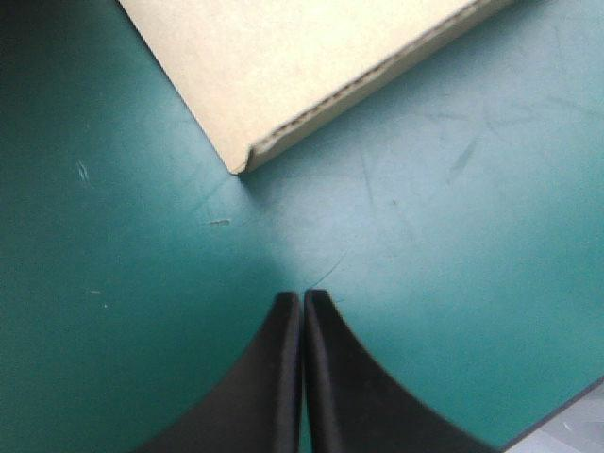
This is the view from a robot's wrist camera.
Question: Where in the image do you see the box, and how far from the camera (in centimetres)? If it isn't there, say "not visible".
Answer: 284,76, 17.7 centimeters

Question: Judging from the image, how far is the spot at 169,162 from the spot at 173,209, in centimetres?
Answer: 1.7 centimeters or so.

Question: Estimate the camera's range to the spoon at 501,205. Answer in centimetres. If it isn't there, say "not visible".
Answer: not visible

